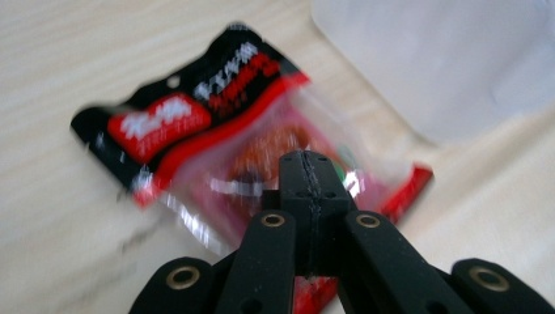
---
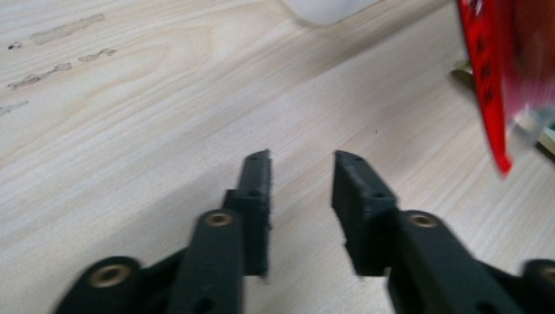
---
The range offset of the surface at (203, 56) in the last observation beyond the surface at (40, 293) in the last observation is 5.8 centimeters.
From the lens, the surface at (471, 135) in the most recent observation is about 18.7 centimeters away.
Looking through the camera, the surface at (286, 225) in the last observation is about 14.1 centimeters away.
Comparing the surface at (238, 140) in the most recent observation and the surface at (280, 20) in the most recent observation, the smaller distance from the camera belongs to the surface at (238, 140) in the most recent observation.
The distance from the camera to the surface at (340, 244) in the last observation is 14.3 centimeters.
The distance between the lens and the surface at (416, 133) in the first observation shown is 16.5 centimeters.
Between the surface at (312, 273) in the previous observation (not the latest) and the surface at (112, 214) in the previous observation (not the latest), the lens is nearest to the surface at (312, 273) in the previous observation (not the latest).
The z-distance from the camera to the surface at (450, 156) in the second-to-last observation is 16.0 centimeters.
